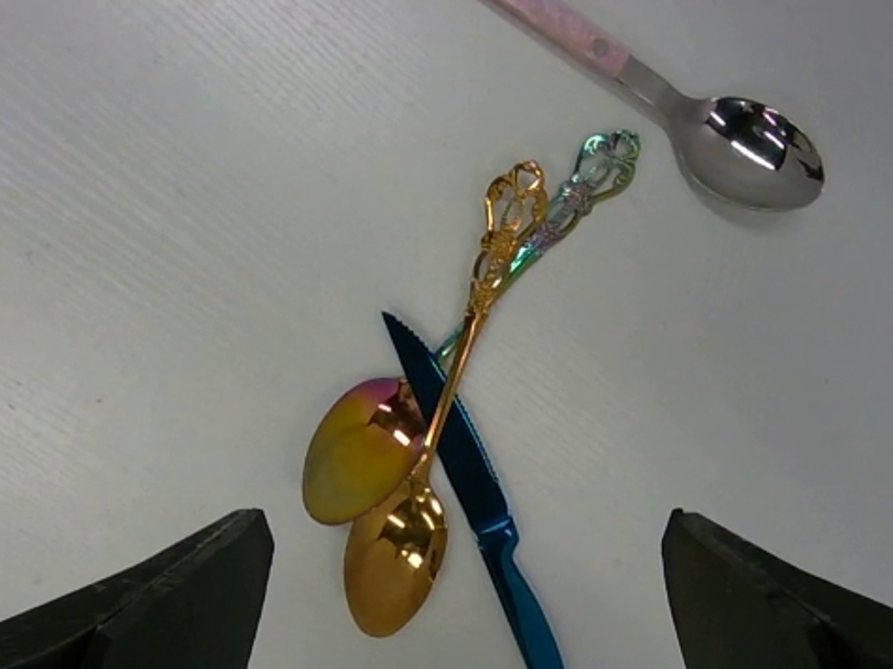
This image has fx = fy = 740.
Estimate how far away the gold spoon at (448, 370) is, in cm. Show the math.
Actual size: about 19.8 cm
Endpoints: (370, 633), (507, 173)
Size in the image = sqrt((507 - 370)^2 + (633 - 173)^2) = 480 px
Depth = focal length * actual size / size in the image = 740 * 19.8 / 480 = 30.5 cm
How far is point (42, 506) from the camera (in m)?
0.30
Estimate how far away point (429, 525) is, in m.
0.32
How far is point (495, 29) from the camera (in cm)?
29.0
